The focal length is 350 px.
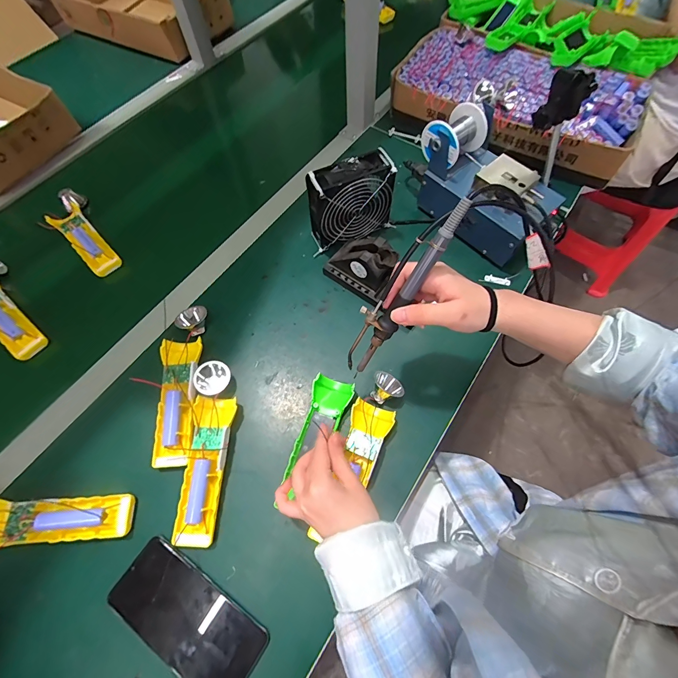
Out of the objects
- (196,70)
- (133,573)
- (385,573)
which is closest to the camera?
(385,573)

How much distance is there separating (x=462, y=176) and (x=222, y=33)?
0.809 meters

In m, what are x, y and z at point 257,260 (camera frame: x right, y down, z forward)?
(-0.131, -0.125, 0.555)

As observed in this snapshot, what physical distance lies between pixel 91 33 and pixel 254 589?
1258mm

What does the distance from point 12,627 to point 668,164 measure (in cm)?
154.7

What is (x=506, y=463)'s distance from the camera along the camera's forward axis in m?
1.065

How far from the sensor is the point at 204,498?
1.279ft

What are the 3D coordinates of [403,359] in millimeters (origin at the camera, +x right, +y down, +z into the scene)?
(88, 27, 473)

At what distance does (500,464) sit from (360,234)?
0.885 metres

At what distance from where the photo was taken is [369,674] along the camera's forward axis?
270 mm

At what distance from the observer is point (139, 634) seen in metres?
0.348

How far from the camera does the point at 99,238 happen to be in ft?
1.858

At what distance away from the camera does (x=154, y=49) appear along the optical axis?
80.7 cm

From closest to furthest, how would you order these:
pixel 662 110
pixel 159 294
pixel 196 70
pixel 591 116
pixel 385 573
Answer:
pixel 385 573 → pixel 591 116 → pixel 196 70 → pixel 662 110 → pixel 159 294

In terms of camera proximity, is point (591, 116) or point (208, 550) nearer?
point (208, 550)

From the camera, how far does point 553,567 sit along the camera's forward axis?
0.257 meters

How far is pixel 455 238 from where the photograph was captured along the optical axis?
56.2 centimetres

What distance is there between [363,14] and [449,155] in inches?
10.17

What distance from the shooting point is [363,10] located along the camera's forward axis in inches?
20.21

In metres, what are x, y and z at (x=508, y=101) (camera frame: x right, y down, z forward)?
(0.280, -0.394, 0.575)

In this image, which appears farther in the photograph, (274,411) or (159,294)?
(159,294)

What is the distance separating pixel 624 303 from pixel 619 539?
160.1cm

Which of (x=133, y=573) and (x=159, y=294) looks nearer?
(x=133, y=573)
